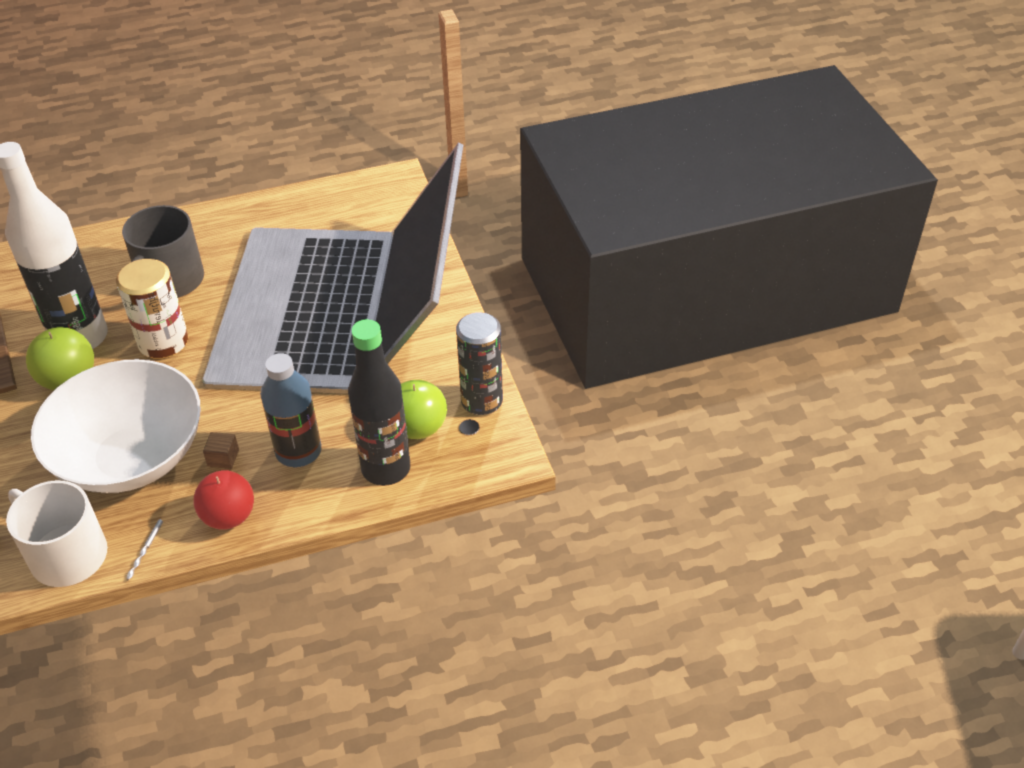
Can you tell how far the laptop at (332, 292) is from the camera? 1.7 m
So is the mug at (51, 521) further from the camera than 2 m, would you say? No
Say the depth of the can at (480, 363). 1.5 m
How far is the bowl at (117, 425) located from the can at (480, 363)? 0.5 m
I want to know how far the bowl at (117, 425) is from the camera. 1.5 m
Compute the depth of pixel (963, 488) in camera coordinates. 2.5 m
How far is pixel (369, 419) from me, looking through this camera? 1.4 m
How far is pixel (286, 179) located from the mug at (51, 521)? 2.0 m
